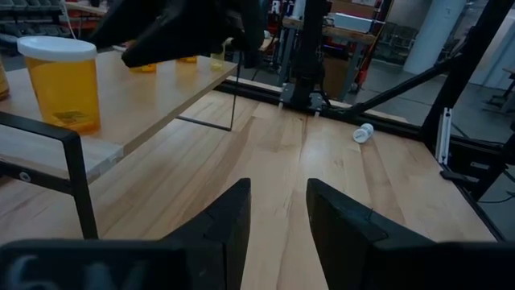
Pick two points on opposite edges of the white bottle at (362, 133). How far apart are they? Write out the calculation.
Real size: about 6.0 cm
Endpoints: (355, 141), (371, 125)
Size in pixels = sqrt((371 - 355)^2 + (141 - 125)^2) = 23 px
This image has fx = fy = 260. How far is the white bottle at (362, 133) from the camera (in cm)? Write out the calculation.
Depth = focal length * real size / size in pixels = 260 * 6.0 / 23 = 67.8 cm
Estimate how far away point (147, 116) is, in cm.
25.8
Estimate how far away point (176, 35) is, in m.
0.211
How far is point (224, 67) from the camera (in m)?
0.473
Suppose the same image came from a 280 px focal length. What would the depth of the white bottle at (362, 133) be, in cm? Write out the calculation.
Depth = focal length * real size / size in pixels = 280 * 6.0 / 23 = 73.0 cm
